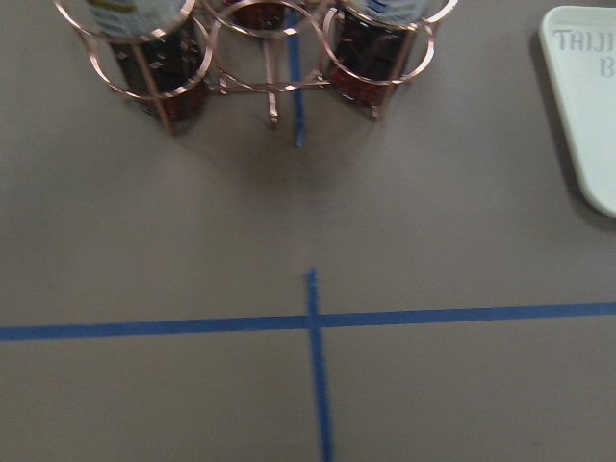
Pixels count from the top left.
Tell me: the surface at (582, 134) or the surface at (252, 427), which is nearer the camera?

The surface at (252, 427)

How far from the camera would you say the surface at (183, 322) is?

0.363 metres

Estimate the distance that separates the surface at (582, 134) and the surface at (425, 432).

0.290 metres

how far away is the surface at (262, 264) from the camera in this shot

0.374 metres

